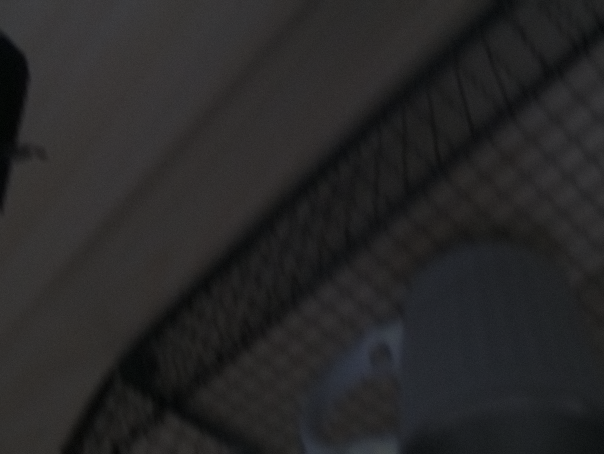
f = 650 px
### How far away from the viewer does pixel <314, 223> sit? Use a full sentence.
The distance between the lens and pixel <314, 223> is 30.8 centimeters.

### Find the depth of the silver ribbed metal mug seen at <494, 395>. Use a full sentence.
The camera sees the silver ribbed metal mug seen at <494, 395> at a depth of 21.5 centimeters.

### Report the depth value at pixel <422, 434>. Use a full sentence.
The distance between the lens and pixel <422, 434> is 22.4 centimeters.

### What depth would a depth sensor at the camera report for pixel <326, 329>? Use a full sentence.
The depth of pixel <326, 329> is 34.1 centimeters.

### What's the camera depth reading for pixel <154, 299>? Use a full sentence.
Seen from the camera, pixel <154, 299> lies at a depth of 34.8 centimeters.

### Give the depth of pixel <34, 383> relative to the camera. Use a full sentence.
Judging by eye, pixel <34, 383> is 39.2 centimeters from the camera.

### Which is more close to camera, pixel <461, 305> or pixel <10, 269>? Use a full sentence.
Pixel <461, 305> and pixel <10, 269> differ in depth, and the closer of them is pixel <461, 305>.

